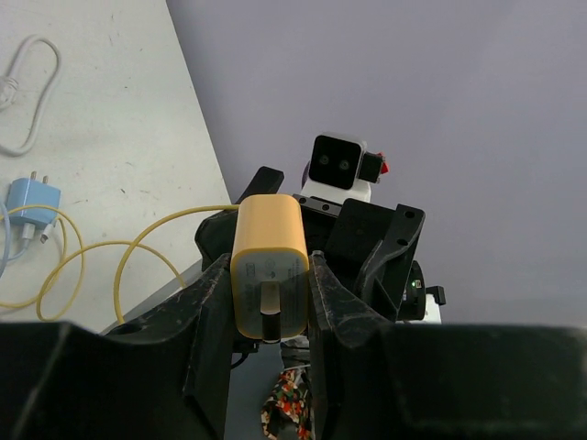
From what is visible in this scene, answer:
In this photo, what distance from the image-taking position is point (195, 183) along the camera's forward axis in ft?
2.18

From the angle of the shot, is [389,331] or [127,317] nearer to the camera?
[389,331]

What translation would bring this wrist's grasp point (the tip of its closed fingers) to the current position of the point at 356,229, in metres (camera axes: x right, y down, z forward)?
(0.057, -0.012, 0.118)

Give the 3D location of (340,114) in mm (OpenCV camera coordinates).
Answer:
(104, -211, 692)

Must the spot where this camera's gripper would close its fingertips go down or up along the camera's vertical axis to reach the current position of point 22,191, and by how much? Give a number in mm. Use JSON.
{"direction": "up", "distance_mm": 49}

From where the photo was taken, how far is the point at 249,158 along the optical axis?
0.78 m

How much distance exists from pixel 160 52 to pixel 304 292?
0.65m

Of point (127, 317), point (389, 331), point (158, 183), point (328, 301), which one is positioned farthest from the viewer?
point (158, 183)

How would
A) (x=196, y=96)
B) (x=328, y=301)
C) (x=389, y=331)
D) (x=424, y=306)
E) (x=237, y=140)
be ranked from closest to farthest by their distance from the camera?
(x=389, y=331) < (x=328, y=301) < (x=424, y=306) < (x=196, y=96) < (x=237, y=140)

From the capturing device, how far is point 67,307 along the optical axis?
400 millimetres

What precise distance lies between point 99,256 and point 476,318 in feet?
2.37

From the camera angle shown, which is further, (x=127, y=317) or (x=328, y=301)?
(x=127, y=317)

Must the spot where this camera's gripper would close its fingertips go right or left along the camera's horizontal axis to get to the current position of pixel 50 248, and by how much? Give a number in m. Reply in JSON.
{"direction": "left", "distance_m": 0.256}

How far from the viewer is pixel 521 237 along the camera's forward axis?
0.67 metres

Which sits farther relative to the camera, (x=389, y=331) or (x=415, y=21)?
(x=415, y=21)

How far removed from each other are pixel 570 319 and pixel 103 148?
2.892ft

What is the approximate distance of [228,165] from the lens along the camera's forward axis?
795 millimetres

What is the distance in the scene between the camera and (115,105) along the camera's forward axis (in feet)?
1.70

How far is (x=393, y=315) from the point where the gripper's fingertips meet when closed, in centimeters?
10.7

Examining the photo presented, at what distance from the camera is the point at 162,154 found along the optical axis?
0.59 metres

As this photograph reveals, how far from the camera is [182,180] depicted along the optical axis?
2.072ft

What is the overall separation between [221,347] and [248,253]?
0.03 meters

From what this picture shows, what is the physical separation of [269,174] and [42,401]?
26.2cm

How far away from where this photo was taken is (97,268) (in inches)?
17.53

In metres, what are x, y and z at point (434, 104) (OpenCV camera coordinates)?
(0.264, -0.212, 0.639)

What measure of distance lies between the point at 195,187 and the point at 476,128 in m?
0.51

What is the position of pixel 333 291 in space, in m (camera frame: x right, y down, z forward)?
(0.013, 0.019, 0.101)
